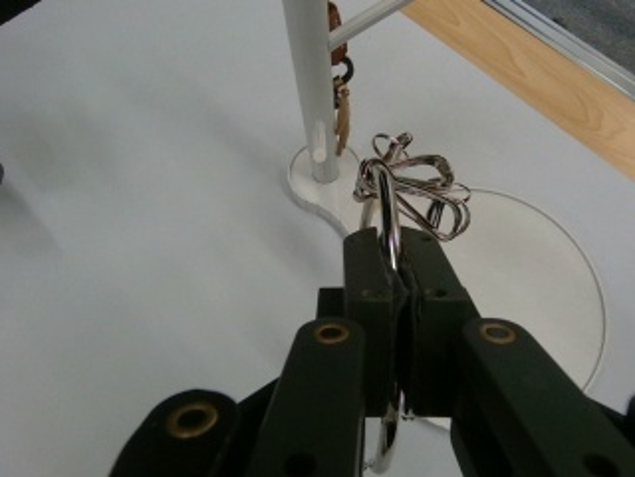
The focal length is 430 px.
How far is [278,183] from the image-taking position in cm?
34.3

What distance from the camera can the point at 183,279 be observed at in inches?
12.64

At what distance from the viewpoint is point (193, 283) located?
31.9 cm

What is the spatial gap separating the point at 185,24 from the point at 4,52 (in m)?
0.166

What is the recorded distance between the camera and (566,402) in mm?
53

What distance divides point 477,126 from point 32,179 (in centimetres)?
36.4

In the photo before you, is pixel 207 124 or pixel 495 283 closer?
pixel 495 283

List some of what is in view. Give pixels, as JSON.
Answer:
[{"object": "ring", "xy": [387, 213]}]

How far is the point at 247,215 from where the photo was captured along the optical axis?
33.5cm

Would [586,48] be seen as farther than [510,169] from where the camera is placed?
Yes

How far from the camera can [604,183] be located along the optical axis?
1.046 ft

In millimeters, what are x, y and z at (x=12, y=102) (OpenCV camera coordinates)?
(-265, -119, 396)

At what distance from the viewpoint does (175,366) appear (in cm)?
29.9

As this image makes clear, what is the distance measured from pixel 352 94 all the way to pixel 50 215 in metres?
0.260

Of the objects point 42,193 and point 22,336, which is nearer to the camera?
point 22,336

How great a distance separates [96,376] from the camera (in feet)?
0.987

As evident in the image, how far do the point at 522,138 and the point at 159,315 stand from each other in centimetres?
31.1

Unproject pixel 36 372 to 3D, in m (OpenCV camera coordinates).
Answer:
(-0.189, 0.091, 0.306)
